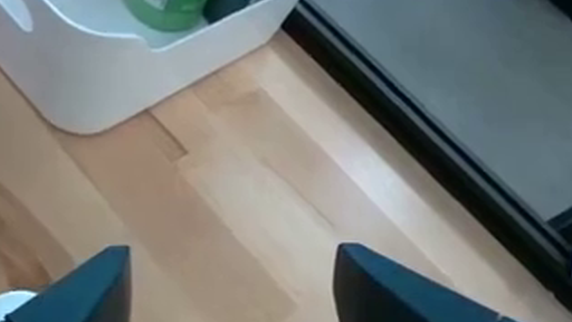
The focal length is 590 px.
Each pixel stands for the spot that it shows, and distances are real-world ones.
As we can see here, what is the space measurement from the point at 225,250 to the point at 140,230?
44 mm

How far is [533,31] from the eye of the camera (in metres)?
2.330

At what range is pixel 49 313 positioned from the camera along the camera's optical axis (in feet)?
0.237

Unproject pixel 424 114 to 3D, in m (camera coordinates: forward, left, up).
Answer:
(0.387, -0.084, 0.029)

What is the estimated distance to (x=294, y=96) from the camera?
14.76 inches

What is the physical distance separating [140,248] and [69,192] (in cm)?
4.4

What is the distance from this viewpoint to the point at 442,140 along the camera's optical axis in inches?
15.18

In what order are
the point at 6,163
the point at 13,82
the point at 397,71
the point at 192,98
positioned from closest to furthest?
1. the point at 6,163
2. the point at 13,82
3. the point at 192,98
4. the point at 397,71

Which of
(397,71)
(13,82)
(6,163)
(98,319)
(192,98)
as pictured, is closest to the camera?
(98,319)

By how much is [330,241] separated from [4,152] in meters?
0.174

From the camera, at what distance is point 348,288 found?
0.108 metres

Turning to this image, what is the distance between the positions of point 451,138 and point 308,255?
133 mm

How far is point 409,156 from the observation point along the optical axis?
0.388m

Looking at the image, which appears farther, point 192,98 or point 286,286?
point 192,98

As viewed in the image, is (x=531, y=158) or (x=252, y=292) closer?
(x=252, y=292)

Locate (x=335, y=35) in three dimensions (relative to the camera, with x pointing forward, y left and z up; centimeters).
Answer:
(39.8, -3.1, 8.2)

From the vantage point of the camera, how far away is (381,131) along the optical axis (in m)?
0.391

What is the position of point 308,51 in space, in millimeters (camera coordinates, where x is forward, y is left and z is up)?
(402, -14, 73)

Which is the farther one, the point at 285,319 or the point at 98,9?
the point at 98,9

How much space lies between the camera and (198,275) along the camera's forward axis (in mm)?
278

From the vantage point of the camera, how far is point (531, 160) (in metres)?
1.891

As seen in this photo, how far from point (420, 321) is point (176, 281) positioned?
0.205 meters

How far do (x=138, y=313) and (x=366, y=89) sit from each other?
21.1cm
